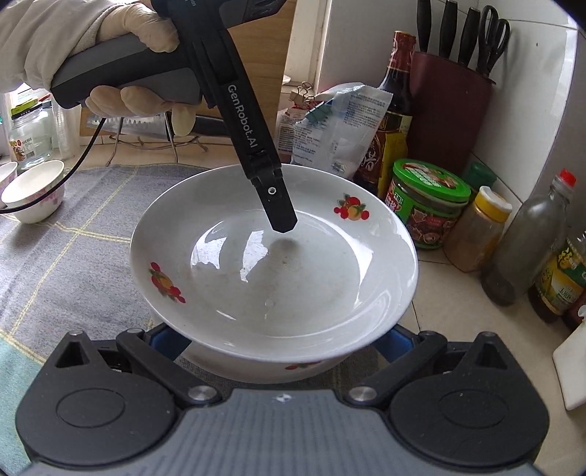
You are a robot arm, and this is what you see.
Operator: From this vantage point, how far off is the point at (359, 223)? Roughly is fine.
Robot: 19 cm
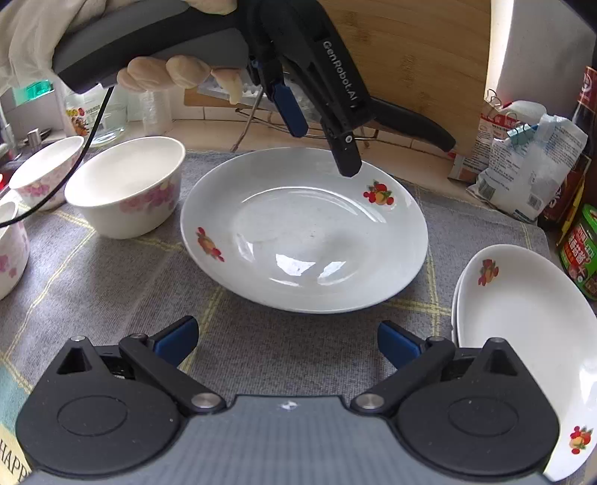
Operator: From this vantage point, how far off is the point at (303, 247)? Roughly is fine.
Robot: 21 cm
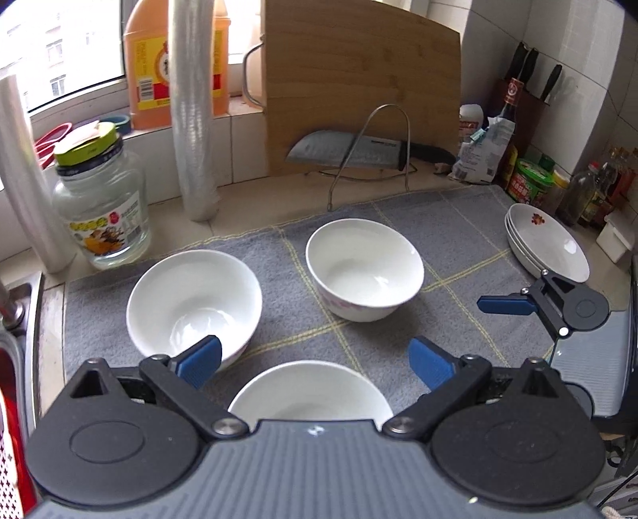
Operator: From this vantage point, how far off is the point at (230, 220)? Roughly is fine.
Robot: 37 cm
